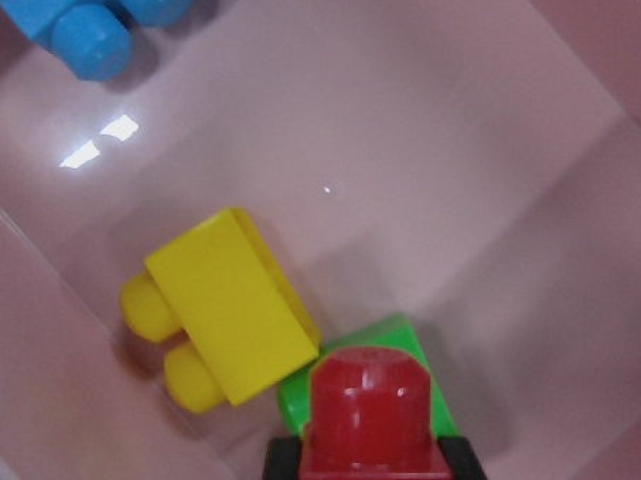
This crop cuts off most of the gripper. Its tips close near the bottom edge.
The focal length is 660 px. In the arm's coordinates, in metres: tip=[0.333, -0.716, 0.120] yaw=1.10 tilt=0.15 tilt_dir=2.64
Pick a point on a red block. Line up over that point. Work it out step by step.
Red block: pixel (375, 479)
Spot straight below the gripper: (368, 476)
Error right in the image ≈ 0.000 m
Error up in the image ≈ 0.008 m
Image right, in the arm's axes = (cos(yaw), sin(yaw)) = (cos(1.10), sin(1.10)) = (0.454, 0.891)
Image up, in the arm's axes = (-sin(yaw), cos(yaw)) = (-0.891, 0.454)
Move = error right · image right + error up · image up = 0.000 · (0.454, 0.891) + 0.008 · (-0.891, 0.454) = (-0.007, 0.004) m
New position = tip + move = (0.333, -0.716) + (-0.007, 0.004) = (0.326, -0.712) m
Distance to move = √((-0.007)² + 0.004²) = 0.008 m
Already lined up (within 0.02 m)? 0.008 < 0.02, so yes
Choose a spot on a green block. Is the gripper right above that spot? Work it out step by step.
Green block: pixel (394, 332)
Spot straight below the gripper: (368, 476)
Error right in the image ≈ 0.016 m
Error up in the image ≈ 0.026 m
Image right, in the arm's axes = (cos(yaw), sin(yaw)) = (cos(1.10), sin(1.10)) = (0.454, 0.891)
Image up, in the arm's axes = (-sin(yaw), cos(yaw)) = (-0.891, 0.454)
Move = error right · image right + error up · image up = 0.016 · (0.454, 0.891) + 0.026 · (-0.891, 0.454) = (-0.016, 0.026) m
New position = tip + move = (0.333, -0.716) + (-0.016, 0.026) = (0.317, -0.690) m
Distance to move = √((-0.016)² + 0.026²) = 0.031 m
Lined up (within 0.02 m)? 0.031 ≥ 0.02, so no
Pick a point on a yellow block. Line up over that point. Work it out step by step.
Yellow block: pixel (224, 288)
Spot straight below the gripper: (368, 476)
Error right in the image ≈ -0.046 m
Error up in the image ≈ 0.044 m
Image right, in the arm's axes = (cos(yaw), sin(yaw)) = (cos(1.10), sin(1.10)) = (0.454, 0.891)
Image up, in the arm's axes = (-sin(yaw), cos(yaw)) = (-0.891, 0.454)
Move = error right · image right + error up · image up = -0.046 · (0.454, 0.891) + 0.044 · (-0.891, 0.454) = (-0.060, -0.021) m
New position = tip + move = (0.333, -0.716) + (-0.060, -0.021) = (0.273, -0.737) m
Distance to move = √((-0.060)² + (-0.021)²) = 0.064 m
Already lined up (within 0.02 m)? 0.064 ≥ 0.02, so no
